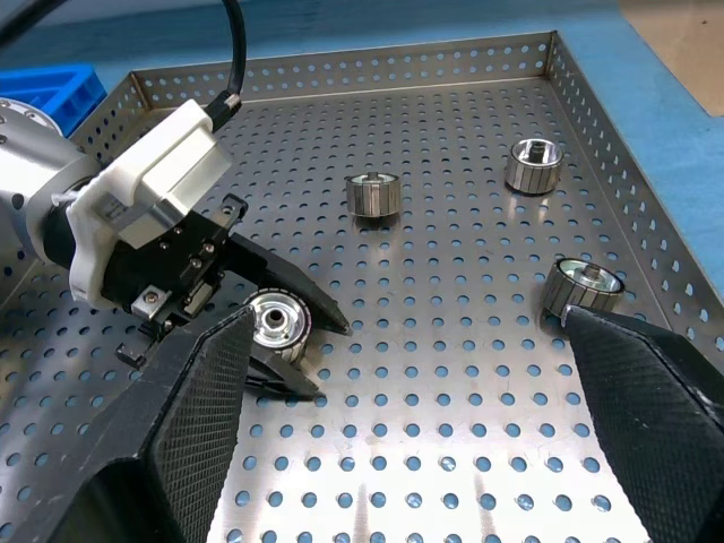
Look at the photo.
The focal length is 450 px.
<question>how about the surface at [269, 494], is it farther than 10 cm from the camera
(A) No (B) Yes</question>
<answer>B</answer>
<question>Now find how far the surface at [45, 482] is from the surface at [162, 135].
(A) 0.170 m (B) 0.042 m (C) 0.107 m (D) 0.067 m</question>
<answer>A</answer>
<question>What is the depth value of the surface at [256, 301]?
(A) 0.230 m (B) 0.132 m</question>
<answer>A</answer>
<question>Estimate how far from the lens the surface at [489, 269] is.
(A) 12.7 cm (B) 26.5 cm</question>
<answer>B</answer>
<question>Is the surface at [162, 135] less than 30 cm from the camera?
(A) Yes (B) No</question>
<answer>A</answer>
